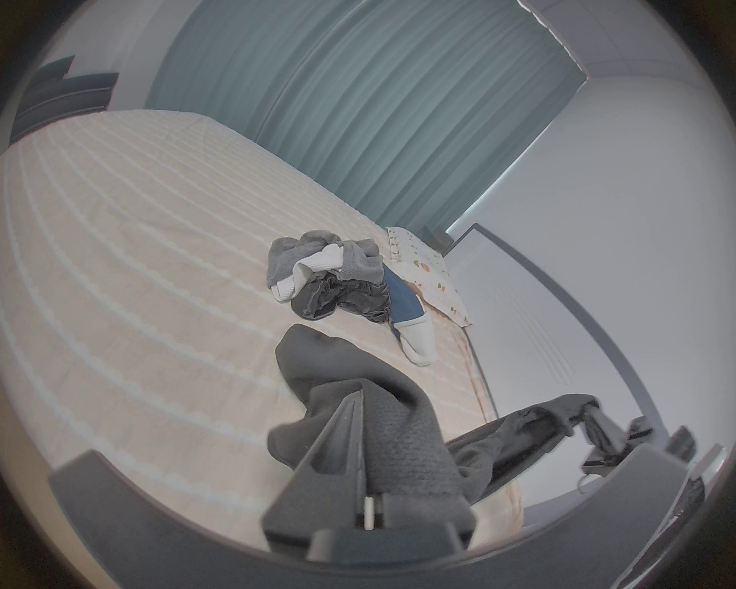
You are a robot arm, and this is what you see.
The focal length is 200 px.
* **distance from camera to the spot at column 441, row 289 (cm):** 83
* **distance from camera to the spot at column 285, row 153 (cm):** 129
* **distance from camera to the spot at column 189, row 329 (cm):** 21
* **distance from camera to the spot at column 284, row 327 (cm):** 33
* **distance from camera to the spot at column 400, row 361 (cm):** 47
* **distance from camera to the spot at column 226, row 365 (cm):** 22
